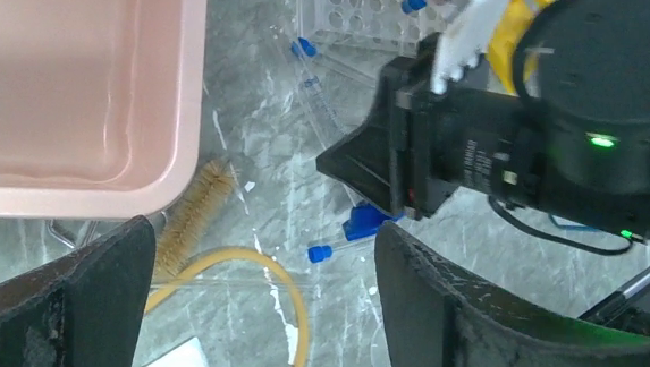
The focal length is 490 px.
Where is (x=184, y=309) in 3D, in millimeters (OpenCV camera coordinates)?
(-102, 91, 348)

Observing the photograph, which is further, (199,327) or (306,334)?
(306,334)

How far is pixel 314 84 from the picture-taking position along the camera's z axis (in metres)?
0.405

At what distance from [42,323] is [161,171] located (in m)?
0.136

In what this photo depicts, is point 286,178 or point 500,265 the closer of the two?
point 286,178

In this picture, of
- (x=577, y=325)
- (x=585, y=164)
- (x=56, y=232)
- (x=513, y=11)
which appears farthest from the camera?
(x=513, y=11)

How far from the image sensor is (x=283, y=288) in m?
0.385

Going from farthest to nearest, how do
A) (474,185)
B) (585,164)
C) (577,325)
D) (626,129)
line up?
(474,185) → (585,164) → (626,129) → (577,325)

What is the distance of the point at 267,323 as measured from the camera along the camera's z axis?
0.379 metres

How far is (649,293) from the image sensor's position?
59.4cm

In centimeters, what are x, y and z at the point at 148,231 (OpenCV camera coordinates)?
(-5.1, 1.4, 13.8)

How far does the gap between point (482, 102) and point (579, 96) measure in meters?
0.095

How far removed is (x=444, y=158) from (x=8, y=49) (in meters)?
0.281

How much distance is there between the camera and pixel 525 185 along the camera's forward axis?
25.8 cm

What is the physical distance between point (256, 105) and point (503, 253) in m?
0.288

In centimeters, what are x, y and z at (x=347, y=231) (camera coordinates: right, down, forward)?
(1.6, 3.7, 37.8)

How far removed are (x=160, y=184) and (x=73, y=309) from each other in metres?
0.120

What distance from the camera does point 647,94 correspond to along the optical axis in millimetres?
171

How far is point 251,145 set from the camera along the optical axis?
0.377 metres

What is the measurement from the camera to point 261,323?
37.7 cm

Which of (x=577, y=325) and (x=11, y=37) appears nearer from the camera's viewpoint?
(x=577, y=325)

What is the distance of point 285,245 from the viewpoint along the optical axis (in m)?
0.388

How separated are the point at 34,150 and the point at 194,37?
164 millimetres
